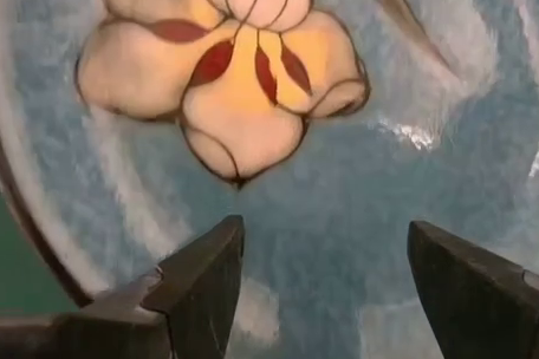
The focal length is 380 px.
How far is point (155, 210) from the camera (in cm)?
11.8
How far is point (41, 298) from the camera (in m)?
0.11
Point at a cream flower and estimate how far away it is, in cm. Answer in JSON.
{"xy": [213, 52], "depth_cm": 12.4}
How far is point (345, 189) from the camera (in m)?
0.12
